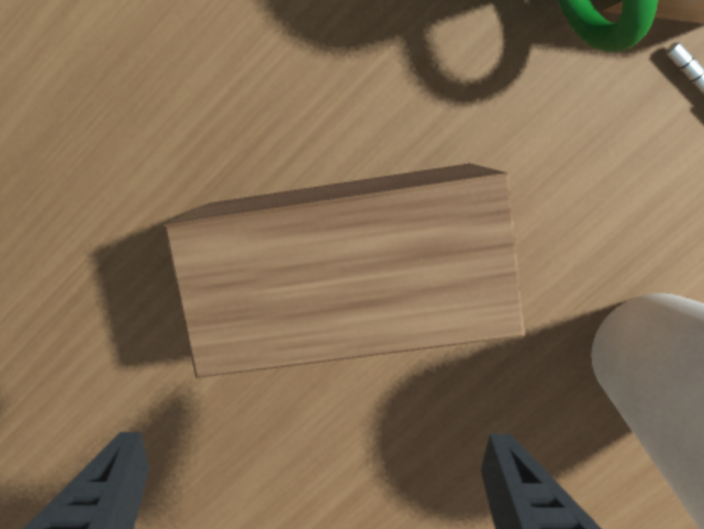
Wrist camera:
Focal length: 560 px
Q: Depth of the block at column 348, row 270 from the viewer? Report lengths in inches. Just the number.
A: 7.8
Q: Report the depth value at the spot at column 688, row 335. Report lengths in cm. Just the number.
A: 21.4
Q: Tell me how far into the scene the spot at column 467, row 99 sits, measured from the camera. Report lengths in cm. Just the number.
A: 24.9
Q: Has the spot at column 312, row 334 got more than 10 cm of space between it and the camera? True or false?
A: true
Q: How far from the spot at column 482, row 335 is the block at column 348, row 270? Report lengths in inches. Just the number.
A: 2.1
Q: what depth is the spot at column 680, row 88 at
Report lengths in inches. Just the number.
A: 9.8
